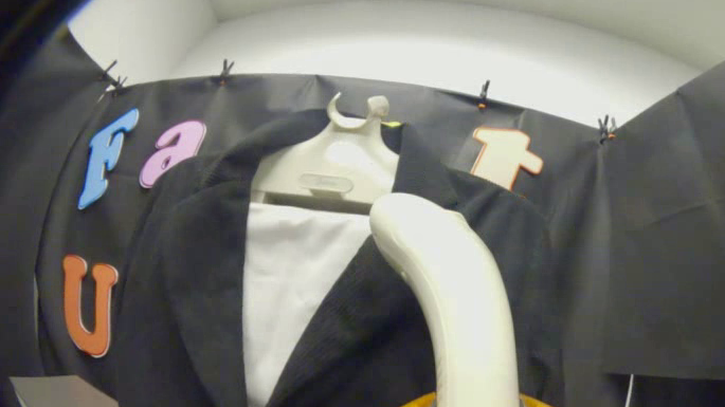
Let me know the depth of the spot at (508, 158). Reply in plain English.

I'd say 32 inches.

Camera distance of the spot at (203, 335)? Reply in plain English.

8 inches.

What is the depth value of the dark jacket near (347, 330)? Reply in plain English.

Roughly 8 inches.

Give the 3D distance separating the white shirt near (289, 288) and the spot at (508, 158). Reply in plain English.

29 inches

